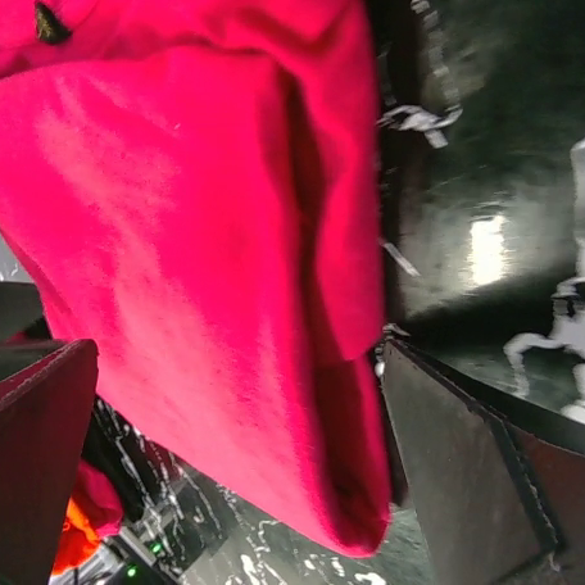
**Question:** Determine the axial distance between the fingertips and the red cloth seen at <169, 162>. (Unit: millimetres)
**Answer:** 37 mm.

**Question:** Does the end effector need a leftward or rightward shift to align with the red cloth seen at <169, 162>?
**Answer:** Left.

